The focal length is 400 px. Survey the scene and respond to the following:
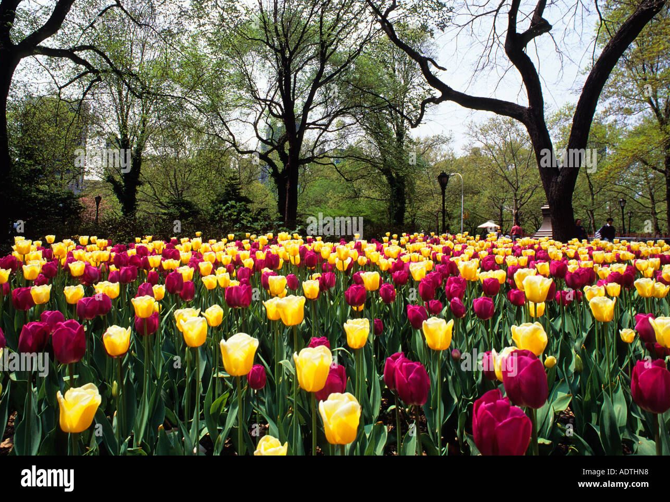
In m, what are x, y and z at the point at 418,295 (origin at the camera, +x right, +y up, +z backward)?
(0.69, -0.36, -3.30)

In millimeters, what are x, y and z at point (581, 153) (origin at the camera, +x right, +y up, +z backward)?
(6469, 2565, -10605)

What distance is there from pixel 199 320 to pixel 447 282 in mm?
1681

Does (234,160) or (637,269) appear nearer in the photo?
(637,269)

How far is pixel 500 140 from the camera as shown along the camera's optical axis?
3923 cm

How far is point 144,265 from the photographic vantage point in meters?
3.53

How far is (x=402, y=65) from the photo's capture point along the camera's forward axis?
84.9 ft

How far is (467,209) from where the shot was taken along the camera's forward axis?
45.2 metres

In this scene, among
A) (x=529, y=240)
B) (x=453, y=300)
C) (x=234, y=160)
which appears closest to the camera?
(x=453, y=300)

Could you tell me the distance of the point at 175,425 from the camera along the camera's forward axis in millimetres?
2013

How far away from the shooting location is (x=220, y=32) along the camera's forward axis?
16984 mm

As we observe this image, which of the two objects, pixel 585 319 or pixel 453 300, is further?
pixel 585 319

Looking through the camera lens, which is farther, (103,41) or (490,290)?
(103,41)

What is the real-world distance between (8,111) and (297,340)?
1800 centimetres

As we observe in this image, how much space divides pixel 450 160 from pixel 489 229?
30.4 feet

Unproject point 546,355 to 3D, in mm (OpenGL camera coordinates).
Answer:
(1166, -578, -2229)

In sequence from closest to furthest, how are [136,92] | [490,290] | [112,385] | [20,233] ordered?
1. [112,385]
2. [490,290]
3. [20,233]
4. [136,92]

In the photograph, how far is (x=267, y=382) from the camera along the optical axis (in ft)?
6.47

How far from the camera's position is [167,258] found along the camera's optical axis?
391cm

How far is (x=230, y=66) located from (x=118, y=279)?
18.8 m

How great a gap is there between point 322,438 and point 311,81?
70.3ft

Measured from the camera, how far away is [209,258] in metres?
3.43

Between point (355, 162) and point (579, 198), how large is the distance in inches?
1049
